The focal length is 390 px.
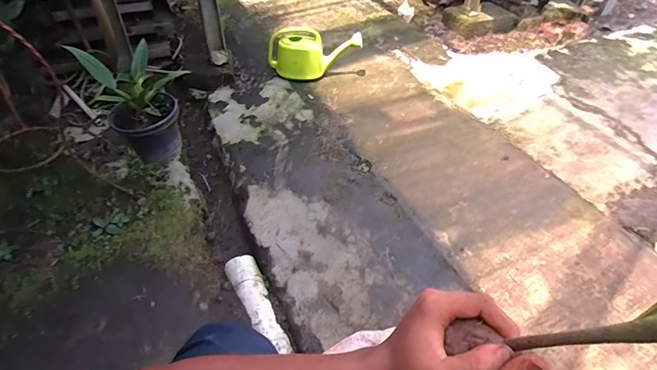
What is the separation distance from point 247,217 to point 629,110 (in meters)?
1.530

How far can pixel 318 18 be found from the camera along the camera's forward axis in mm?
2100

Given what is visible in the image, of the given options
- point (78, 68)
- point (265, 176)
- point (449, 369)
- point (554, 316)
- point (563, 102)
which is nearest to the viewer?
point (449, 369)

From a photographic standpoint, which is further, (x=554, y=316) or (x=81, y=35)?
(x=81, y=35)

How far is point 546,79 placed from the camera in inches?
65.34

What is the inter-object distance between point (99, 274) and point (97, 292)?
0.061 meters

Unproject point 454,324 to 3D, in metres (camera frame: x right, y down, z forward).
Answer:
(0.112, 0.123, 0.346)

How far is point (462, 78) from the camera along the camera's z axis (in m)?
1.710

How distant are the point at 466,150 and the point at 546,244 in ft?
1.344

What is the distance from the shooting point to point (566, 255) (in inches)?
41.85

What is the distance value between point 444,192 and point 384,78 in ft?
2.349

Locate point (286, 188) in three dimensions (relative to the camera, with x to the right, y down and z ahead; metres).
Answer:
(-0.131, 0.011, 1.217)

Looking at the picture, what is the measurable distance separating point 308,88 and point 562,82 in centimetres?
107.1

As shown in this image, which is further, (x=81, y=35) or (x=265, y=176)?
(x=81, y=35)

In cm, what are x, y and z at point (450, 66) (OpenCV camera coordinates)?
(56.6, -54.9, 180.9)

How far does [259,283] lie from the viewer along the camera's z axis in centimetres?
101.9

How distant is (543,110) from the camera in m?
1.523

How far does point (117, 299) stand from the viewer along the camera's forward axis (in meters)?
0.945

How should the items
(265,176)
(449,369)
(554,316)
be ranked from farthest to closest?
(265,176), (554,316), (449,369)

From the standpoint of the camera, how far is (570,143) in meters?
1.398

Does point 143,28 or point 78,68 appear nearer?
point 78,68

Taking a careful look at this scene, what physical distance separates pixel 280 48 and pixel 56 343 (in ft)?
4.021

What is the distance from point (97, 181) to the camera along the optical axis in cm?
118.0
